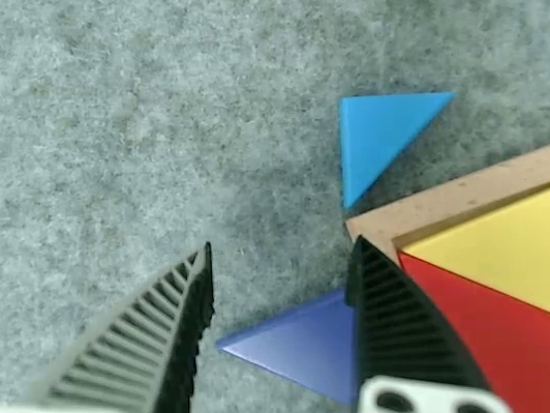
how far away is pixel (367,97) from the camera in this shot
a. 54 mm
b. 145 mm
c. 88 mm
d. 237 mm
b.
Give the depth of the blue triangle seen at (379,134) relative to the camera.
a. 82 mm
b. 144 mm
b.
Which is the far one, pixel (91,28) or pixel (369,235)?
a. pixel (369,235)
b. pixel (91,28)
b.
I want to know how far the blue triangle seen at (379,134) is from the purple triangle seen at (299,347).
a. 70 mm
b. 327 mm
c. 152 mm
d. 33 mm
a.
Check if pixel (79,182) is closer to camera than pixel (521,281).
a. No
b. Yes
a.
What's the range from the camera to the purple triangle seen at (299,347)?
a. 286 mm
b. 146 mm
b.
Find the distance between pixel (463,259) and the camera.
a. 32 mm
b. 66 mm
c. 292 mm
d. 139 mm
d.
